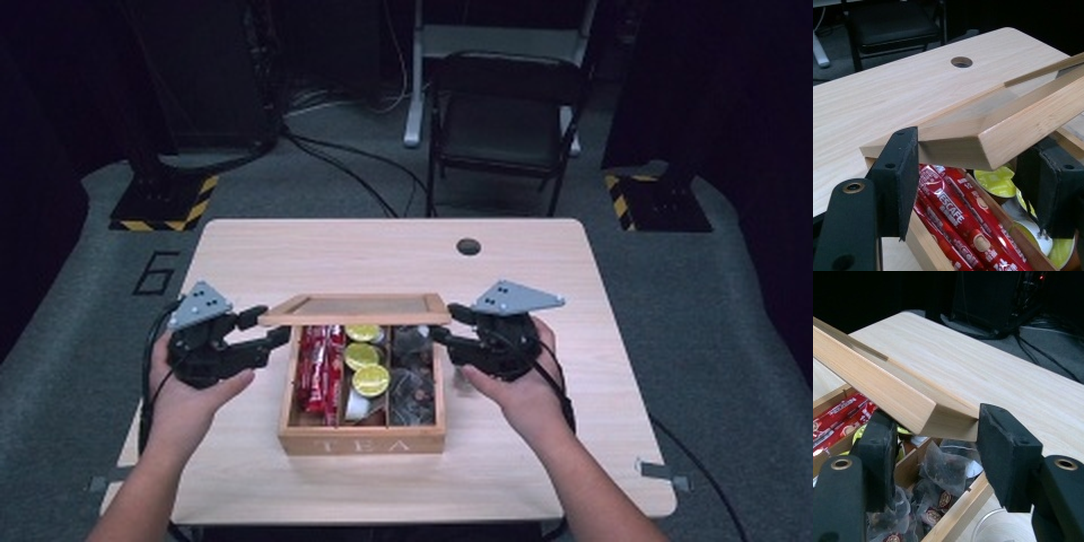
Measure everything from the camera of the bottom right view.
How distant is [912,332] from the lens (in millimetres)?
595

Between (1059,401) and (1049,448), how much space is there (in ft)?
0.38

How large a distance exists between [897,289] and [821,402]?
1.38m

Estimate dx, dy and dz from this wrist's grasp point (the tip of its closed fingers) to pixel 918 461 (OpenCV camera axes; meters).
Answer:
(-0.029, 0.056, 0.166)

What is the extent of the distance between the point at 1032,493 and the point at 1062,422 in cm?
37.5

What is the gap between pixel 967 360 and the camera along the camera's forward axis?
524 mm

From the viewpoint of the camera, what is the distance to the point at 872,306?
134.9 centimetres

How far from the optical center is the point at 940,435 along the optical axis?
3.61 inches

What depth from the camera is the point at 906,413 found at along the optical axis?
0.261ft

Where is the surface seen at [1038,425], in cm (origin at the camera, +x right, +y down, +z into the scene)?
(14.0, 3.0, 41.0)

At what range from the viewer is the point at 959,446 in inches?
10.85

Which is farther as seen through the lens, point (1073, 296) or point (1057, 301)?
point (1057, 301)

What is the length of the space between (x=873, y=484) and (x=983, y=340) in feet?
6.05

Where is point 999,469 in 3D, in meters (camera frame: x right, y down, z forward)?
(0.017, 0.021, 0.084)

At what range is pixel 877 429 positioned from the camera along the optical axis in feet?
0.25

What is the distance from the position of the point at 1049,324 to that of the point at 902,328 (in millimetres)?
1792

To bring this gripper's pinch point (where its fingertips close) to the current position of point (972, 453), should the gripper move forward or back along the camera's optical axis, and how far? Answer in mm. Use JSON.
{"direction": "forward", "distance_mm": 167}

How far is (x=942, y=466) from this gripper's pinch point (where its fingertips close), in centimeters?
15.1

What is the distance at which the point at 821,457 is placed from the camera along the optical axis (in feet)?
0.81

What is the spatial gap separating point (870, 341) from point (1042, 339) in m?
1.68

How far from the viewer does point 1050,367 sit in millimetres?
1669

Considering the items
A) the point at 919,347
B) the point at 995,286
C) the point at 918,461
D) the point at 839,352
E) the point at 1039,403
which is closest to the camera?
the point at 839,352

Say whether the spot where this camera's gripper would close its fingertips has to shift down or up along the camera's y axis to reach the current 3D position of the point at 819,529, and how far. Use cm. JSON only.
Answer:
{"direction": "down", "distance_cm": 1.8}

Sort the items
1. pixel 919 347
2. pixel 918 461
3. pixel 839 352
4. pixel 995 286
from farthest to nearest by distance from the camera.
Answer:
pixel 995 286
pixel 919 347
pixel 918 461
pixel 839 352

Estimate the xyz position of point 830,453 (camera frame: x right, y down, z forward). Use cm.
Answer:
(-12.9, 5.1, 25.4)
